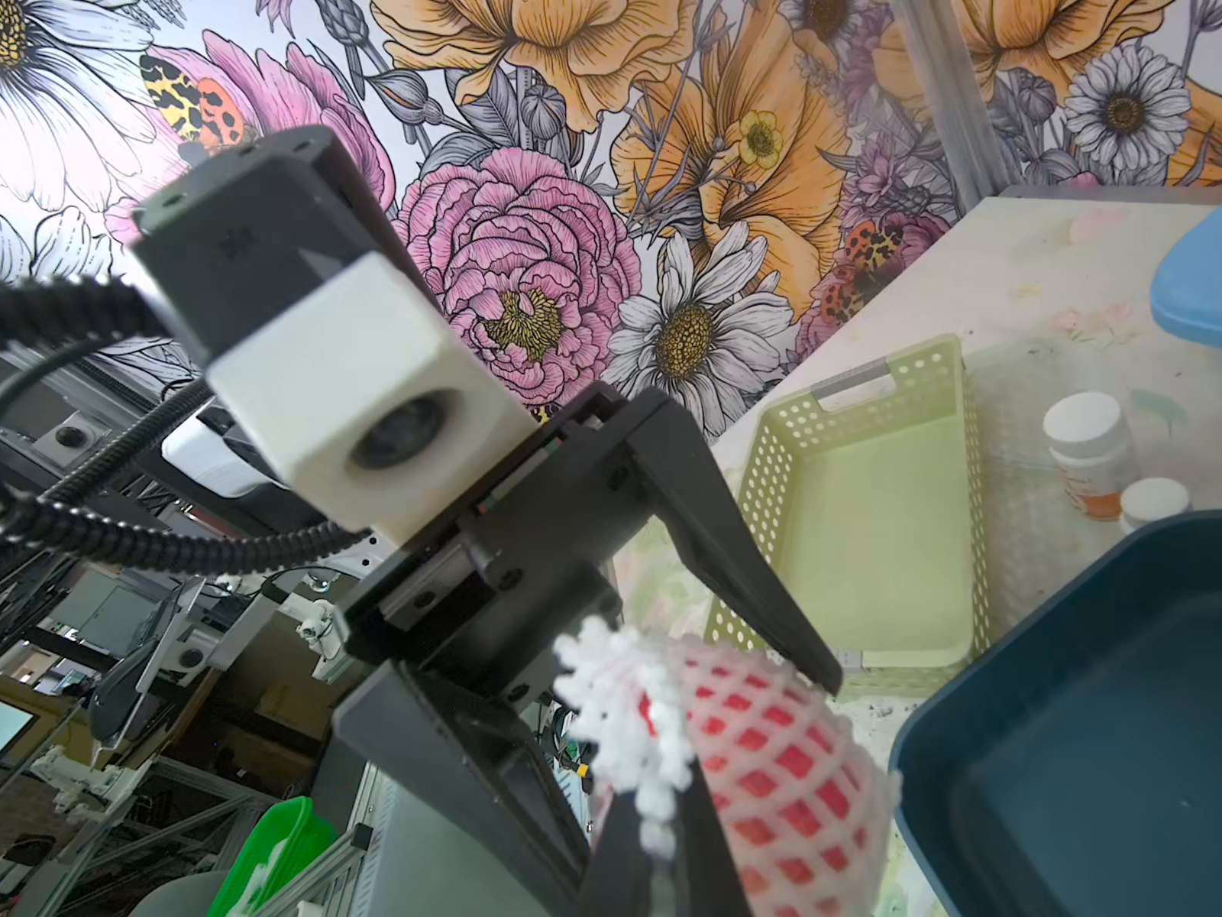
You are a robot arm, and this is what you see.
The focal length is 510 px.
real length of the pill bottle seen at (1084, 425): 8.8 centimetres
the bright green plastic lattice basket seen at (861, 482)-the pill bottle seen at (1084, 425) closer to camera: the pill bottle
direct distance the pill bottle seen at (1084, 425)–the bright green plastic lattice basket seen at (861, 482): 21.3 centimetres
